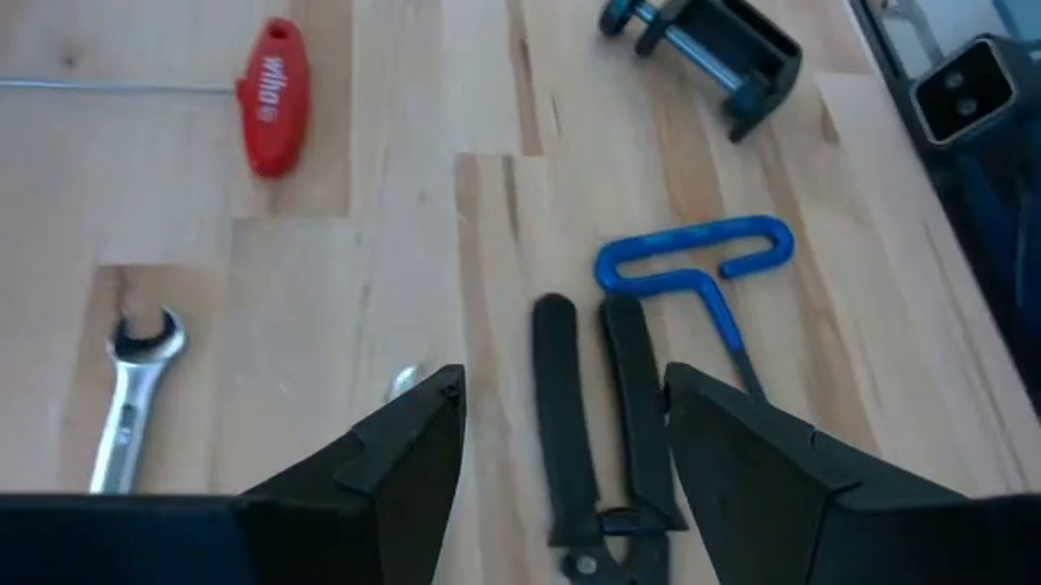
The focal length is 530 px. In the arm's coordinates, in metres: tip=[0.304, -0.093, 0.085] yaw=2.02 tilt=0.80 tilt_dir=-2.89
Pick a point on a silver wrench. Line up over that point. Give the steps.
Silver wrench: at (132, 398)
Spot straight below the gripper: (502, 453)
Gap right in the image ≈ -0.124 m
Gap up in the image ≈ 0.012 m
Image right, in the arm's axes = (cos(yaw), sin(yaw)) = (cos(2.02), sin(2.02)) = (-0.434, 0.901)
Image up, in the arm's axes = (-sin(yaw), cos(yaw)) = (-0.901, -0.434)
Move = gap right × image right + gap up × image up = -0.124 × (-0.434, 0.901) + 0.012 × (-0.901, -0.434) = (0.043, -0.117) m
Goal = tip + move = (0.304, -0.093) + (0.043, -0.117) = (0.347, -0.210) m
Length of the move = √(0.043² + (-0.117)²) = 0.125 m
Lined up to begin with (within 0.02 m)? 0.125 ≥ 0.02, so no
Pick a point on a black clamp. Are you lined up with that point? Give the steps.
Black clamp: at (714, 46)
Spot straight below the gripper: (502, 453)
Gap right in the image ≈ 0.104 m
Gap up in the image ≈ 0.205 m
Image right, in the arm's axes = (cos(yaw), sin(yaw)) = (cos(2.02), sin(2.02)) = (-0.434, 0.901)
Image up, in the arm's axes = (-sin(yaw), cos(yaw)) = (-0.901, -0.434)
Move = gap right × image right + gap up × image up = 0.104 × (-0.434, 0.901) + 0.205 × (-0.901, -0.434) = (-0.230, 0.005) m
Goal = tip + move = (0.304, -0.093) + (-0.230, 0.005) = (0.074, -0.088) m
Length of the move = √((-0.230)² + 0.005²) = 0.230 m
Lined up (within 0.02 m)? 0.230 ≥ 0.02, so no
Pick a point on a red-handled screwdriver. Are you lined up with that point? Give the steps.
Red-handled screwdriver: at (270, 119)
Spot straight below the gripper: (502, 453)
Gap right in the image ≈ -0.099 m
Gap up in the image ≈ 0.122 m
Image right, in the arm's axes = (cos(yaw), sin(yaw)) = (cos(2.02), sin(2.02)) = (-0.434, 0.901)
Image up, in the arm's axes = (-sin(yaw), cos(yaw)) = (-0.901, -0.434)
Move = gap right × image right + gap up × image up = -0.099 × (-0.434, 0.901) + 0.122 × (-0.901, -0.434) = (-0.067, -0.142) m
Goal = tip + move = (0.304, -0.093) + (-0.067, -0.142) = (0.237, -0.235) m
Length of the move = √((-0.067)² + (-0.142)²) = 0.157 m
Lined up (within 0.02 m)? 0.157 ≥ 0.02, so no
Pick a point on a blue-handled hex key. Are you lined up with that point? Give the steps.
Blue-handled hex key: at (696, 272)
Spot straight below the gripper: (502, 453)
Gap right in the image ≈ 0.085 m
Gap up in the image ≈ 0.079 m
Image right, in the arm's axes = (cos(yaw), sin(yaw)) = (cos(2.02), sin(2.02)) = (-0.434, 0.901)
Image up, in the arm's axes = (-sin(yaw), cos(yaw)) = (-0.901, -0.434)
Move = gap right × image right + gap up × image up = 0.085 × (-0.434, 0.901) + 0.079 × (-0.901, -0.434) = (-0.108, 0.042) m
Goal = tip + move = (0.304, -0.093) + (-0.108, 0.042) = (0.196, -0.051) m
Length of the move = √((-0.108)² + 0.042²) = 0.116 m
Lined up (within 0.02 m)? 0.116 ≥ 0.02, so no
